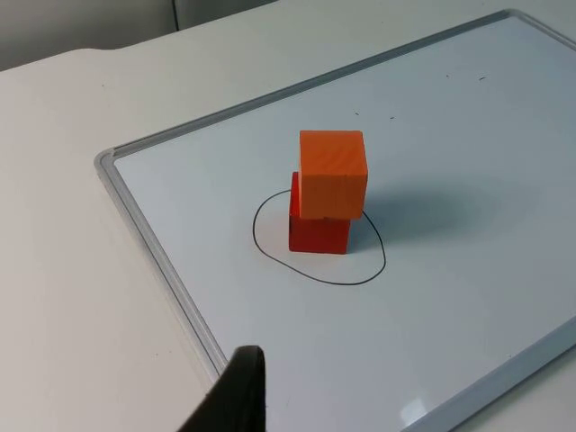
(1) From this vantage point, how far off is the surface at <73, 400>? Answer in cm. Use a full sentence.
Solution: From the viewpoint of this photo, the surface at <73, 400> is 39.7 cm away.
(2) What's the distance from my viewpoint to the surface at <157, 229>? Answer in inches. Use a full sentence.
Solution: The camera sees the surface at <157, 229> at a depth of 19.6 in.
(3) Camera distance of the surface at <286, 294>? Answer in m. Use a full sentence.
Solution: Seen from the camera, the surface at <286, 294> lies at a depth of 0.450 m.
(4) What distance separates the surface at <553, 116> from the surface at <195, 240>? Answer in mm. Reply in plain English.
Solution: Straight-line distance, the surface at <553, 116> to the surface at <195, 240>: 409 mm.
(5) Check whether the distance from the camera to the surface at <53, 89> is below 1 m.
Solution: yes
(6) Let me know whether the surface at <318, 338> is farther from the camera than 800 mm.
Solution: no
